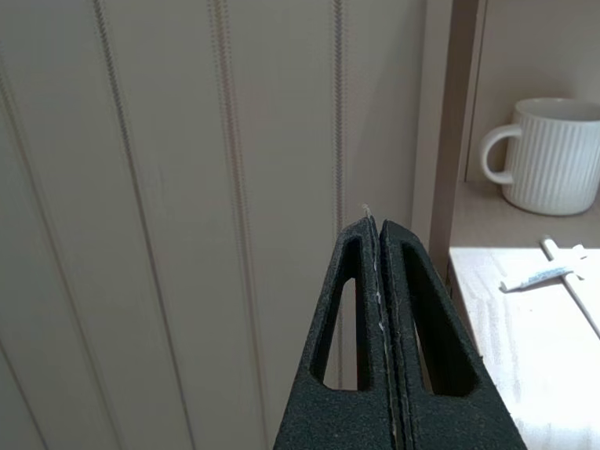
> Tell me how far it is between pixel (183, 222) and pixel (7, 24). In centimeters, please. Answer in JSON.
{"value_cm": 25.3}
> How far into the scene is pixel (34, 311), counting from the camera, in centimeters? Answer in JSON.
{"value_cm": 66.7}
> Pixel (7, 24) is how far from the camera, in centimeters? Answer in JSON.
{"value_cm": 51.8}
> What's the distance to pixel (127, 321) from the camera position, in centimeters? Answer in JSON.
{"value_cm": 66.2}
> Pixel (183, 222) is it farther from camera than pixel (593, 226)? Answer in JSON.
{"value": true}
> How far does pixel (292, 244) lie from the point of view of this shot, in centimeters? Answer in JSON.
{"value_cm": 59.6}
> I'd like the distance from the camera to pixel (243, 256). In centimeters, please. Answer in JSON.
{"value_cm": 61.0}
> Next, the distance between pixel (292, 244) and pixel (243, 256). In centimeters, please. Answer in JSON.
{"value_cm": 6.1}
